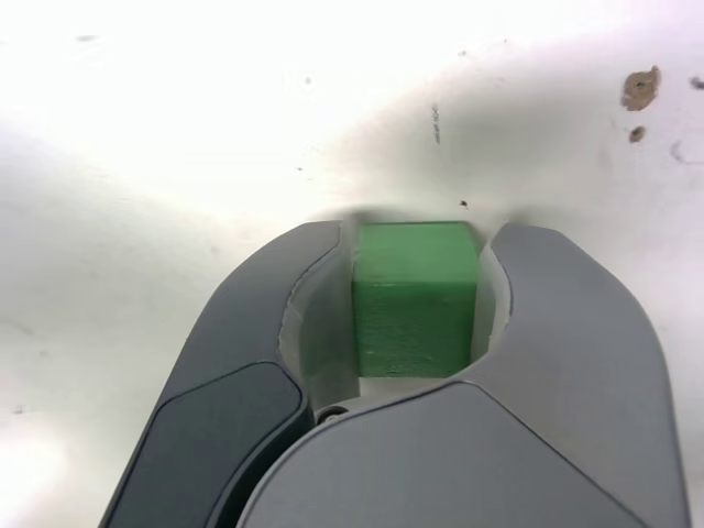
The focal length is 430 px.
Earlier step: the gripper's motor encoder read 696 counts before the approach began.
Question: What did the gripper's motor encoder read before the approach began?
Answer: 696 counts

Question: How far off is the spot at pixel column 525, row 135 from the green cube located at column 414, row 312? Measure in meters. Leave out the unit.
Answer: 0.075

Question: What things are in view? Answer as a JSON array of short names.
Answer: ["green cube", "grey gripper", "white surface"]

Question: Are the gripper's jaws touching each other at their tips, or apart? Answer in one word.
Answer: Apart

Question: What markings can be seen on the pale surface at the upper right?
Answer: Brown spots and small dark marks

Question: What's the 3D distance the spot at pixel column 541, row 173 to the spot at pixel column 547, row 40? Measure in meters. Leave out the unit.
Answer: 0.043

